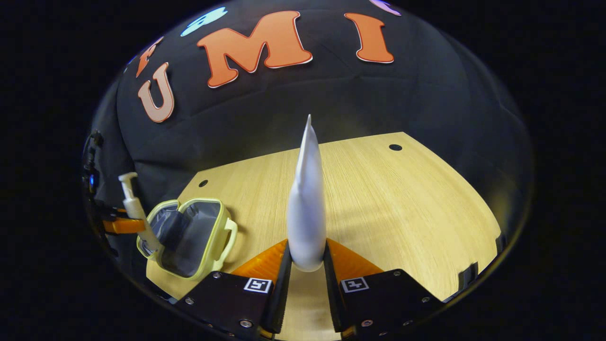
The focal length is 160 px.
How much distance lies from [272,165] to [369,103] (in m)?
0.476

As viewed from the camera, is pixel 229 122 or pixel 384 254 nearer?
pixel 384 254

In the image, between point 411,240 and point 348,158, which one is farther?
point 348,158

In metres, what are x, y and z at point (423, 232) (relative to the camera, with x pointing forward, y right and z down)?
(0.231, 0.263, 0.145)

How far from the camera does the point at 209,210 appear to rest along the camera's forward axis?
0.379 m

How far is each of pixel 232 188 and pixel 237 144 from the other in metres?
0.213

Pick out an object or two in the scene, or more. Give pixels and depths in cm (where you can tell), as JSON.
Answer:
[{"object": "white tube", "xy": [307, 203], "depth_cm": 9.5}, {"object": "pump bottle", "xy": [134, 208]}, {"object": "suitcase", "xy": [189, 237], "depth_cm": 31.8}, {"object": "wooden table", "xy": [388, 213], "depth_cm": 30.5}]

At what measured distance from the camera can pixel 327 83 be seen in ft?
1.384

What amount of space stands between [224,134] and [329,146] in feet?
1.425

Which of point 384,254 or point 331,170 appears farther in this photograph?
point 331,170

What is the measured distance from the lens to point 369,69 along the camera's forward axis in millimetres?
374

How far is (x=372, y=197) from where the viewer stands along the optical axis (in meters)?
0.358

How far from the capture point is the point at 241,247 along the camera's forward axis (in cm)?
30.2

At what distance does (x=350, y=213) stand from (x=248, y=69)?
56.0cm

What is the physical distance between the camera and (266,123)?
0.527 m

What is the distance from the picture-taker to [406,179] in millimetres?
377

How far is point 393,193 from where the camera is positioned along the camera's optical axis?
34.9cm

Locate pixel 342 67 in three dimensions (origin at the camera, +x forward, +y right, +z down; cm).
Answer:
(37.3, 12.9, -40.8)
